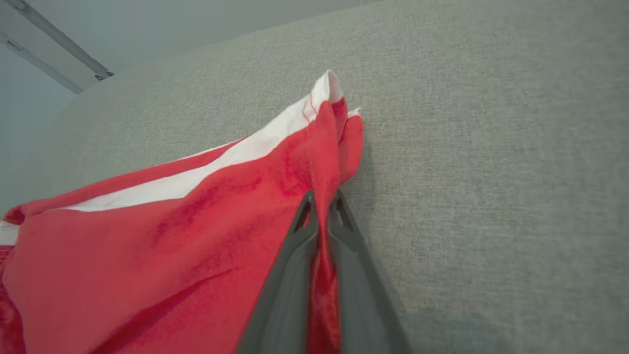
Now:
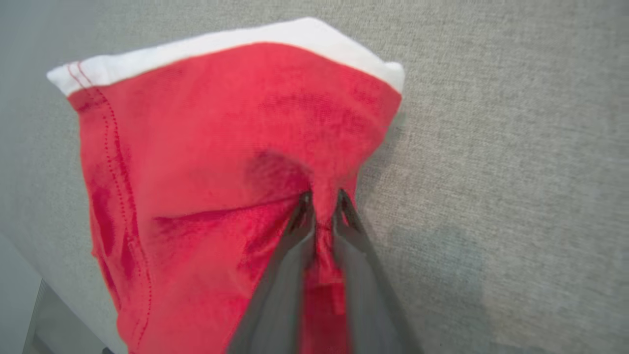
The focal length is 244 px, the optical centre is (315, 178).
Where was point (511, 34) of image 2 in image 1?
[387, 136]
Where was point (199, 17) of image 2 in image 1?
[157, 145]
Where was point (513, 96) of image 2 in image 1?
[396, 184]
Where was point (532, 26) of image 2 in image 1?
[402, 128]
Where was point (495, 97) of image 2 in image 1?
[382, 187]
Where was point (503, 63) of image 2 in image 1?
[384, 159]
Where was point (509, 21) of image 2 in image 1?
[385, 126]
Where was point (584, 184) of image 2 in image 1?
[469, 253]
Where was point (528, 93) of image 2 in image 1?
[407, 180]
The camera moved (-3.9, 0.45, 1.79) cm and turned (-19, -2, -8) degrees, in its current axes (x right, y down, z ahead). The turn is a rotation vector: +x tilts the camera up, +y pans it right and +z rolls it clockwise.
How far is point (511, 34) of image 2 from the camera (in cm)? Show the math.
Match in image 1: (387, 136)
Lens distortion: too large to triangulate
Depth by eye ≈ 11.3 cm
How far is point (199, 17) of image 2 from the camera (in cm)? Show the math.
Match in image 1: (157, 145)
Lens distortion: small
Corrected for the turn = (157, 145) rotated by (19, 2, 8) degrees = (163, 33)
Disparity in x = 163 − 199 = -36 px
Pixels from centre = 163 − 315 = -152 px
Depth = (focal length × move right − pixels from centre × move ahead) ÷ disparity = (244 × (-3.9) − (-152) × 1.79) ÷ (-36) = (-951.6 − (-272.08)) ÷ (-36) = -679.52 ÷ (-36) = 18.9 cm
